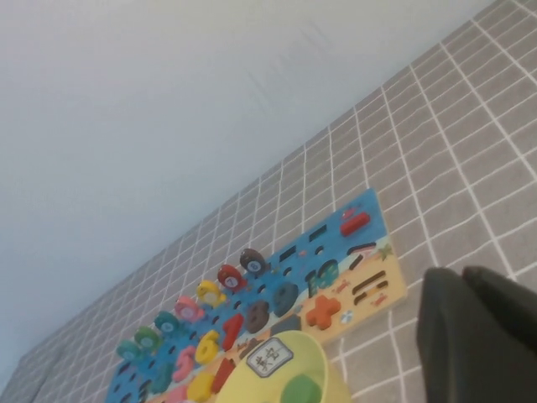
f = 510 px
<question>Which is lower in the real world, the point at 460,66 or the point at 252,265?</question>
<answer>The point at 460,66.</answer>
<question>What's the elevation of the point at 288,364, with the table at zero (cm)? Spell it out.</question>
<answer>Two centimetres.</answer>
